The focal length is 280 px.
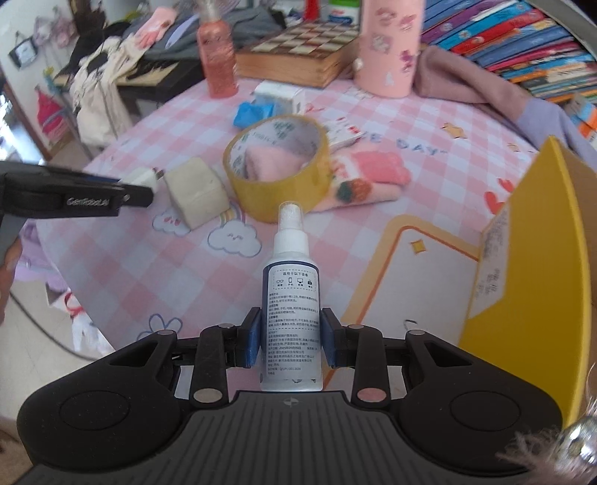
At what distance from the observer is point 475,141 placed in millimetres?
283

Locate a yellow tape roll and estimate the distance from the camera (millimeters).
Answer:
(278, 164), 224 millimeters

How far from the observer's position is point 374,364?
70 mm

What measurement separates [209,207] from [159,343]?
0.502 feet

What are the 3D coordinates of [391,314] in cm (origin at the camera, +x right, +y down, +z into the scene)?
(7.0, 4.5, 17.9)

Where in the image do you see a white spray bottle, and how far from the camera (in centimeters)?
(292, 298), 12.8 centimeters

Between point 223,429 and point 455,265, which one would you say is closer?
point 223,429

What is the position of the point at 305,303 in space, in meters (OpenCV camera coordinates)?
(0.008, 0.025, 0.128)

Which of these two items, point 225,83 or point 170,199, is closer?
point 170,199

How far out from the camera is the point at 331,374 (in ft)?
0.521

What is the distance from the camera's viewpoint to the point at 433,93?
0.327 meters

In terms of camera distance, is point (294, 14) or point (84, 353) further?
point (84, 353)

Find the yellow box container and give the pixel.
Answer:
(533, 283)

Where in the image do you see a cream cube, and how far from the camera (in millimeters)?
[196,192], 206 millimeters

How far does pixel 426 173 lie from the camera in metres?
0.250

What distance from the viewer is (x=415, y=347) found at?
7.6cm

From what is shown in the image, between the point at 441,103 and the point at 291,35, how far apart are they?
272mm

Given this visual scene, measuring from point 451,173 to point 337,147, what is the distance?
0.410ft

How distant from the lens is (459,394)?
50 mm

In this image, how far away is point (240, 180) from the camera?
0.190 metres

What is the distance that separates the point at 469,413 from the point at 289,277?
100mm
